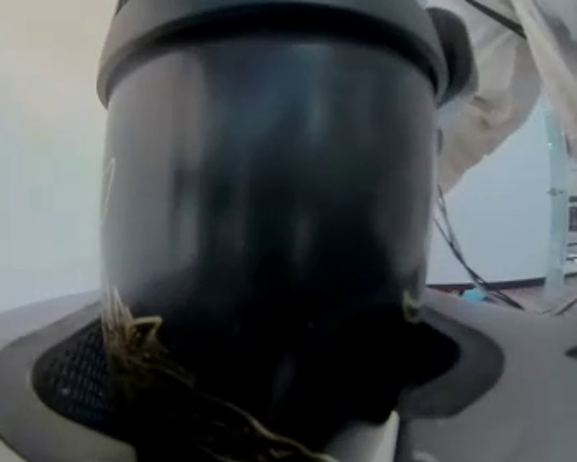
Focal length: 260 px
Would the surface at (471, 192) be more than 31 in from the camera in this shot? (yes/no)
Yes.
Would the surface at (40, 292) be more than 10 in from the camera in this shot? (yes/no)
Yes.
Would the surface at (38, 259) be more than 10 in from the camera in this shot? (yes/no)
Yes.
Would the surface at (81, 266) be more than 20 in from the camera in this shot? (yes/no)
Yes.
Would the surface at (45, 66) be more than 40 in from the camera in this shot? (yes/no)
No.
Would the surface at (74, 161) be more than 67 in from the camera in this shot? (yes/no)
No.
